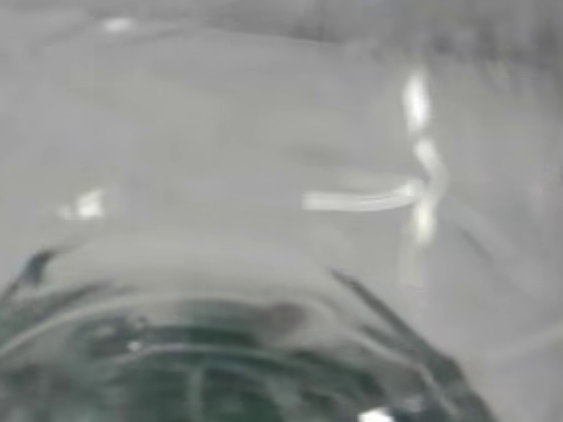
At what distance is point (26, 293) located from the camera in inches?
10.67

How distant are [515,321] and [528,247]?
0.056 metres

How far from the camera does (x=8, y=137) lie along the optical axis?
1.233ft

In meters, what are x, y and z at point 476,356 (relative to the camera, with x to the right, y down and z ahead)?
(0.056, 0.042, 0.271)

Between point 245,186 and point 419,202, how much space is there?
6.8 cm

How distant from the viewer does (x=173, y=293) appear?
0.929ft

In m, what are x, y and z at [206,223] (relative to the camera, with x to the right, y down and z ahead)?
(-0.027, 0.004, 0.329)

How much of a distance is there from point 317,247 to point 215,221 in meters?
0.039

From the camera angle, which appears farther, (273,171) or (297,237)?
(273,171)

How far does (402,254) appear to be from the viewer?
32.6cm

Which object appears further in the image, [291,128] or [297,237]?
[291,128]

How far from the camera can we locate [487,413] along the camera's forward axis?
0.809ft

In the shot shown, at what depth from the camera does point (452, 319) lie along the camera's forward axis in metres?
0.289

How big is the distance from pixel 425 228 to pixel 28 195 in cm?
14.8

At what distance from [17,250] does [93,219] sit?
35 mm

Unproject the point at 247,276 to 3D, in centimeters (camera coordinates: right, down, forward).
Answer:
(-1.1, 2.2, 29.8)

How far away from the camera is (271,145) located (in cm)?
39.9

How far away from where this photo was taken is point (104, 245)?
1.001 feet

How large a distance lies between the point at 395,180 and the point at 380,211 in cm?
3.2

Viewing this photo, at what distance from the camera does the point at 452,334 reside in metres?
0.281
